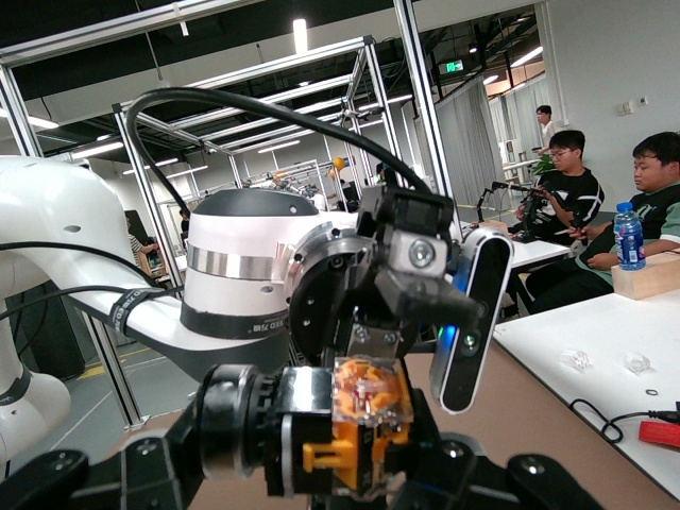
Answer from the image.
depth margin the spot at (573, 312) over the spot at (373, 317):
41.5 inches
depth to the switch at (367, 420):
4.7 inches
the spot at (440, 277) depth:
8.1 inches
